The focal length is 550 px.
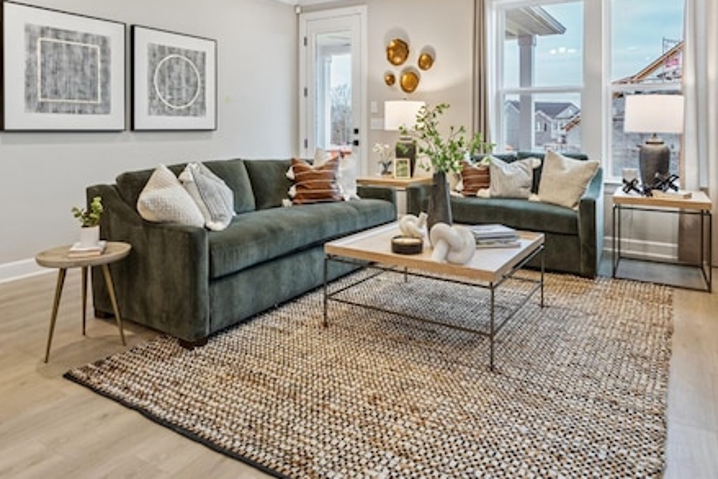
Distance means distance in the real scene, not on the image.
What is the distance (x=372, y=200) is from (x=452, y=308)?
1.26 meters

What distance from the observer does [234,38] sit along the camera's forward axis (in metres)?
5.34

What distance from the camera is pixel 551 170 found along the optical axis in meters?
4.13

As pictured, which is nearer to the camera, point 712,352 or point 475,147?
point 712,352

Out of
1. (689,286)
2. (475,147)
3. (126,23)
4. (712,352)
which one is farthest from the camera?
(126,23)

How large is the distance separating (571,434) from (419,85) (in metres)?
4.15

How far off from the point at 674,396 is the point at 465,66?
3730 mm

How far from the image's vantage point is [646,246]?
449 cm

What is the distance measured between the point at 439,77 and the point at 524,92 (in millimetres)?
836

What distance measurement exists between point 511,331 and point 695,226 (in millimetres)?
2384

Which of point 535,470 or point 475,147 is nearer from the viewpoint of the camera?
point 535,470

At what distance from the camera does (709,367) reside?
243 centimetres

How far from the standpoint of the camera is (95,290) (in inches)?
120

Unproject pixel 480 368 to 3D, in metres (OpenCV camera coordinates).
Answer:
(0.53, 0.56, 2.41)

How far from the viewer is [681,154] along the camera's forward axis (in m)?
4.26

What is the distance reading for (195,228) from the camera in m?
2.62

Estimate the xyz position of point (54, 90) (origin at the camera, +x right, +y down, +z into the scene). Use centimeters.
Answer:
(-218, -107, 392)

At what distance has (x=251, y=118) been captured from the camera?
18.5ft

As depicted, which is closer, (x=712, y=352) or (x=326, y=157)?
(x=712, y=352)

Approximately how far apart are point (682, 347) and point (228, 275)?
2.24 metres

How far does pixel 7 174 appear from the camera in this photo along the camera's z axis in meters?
3.79

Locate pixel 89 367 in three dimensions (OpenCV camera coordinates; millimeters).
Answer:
(-1170, 549, 2459)

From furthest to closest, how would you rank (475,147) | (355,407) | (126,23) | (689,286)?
(126,23), (689,286), (475,147), (355,407)
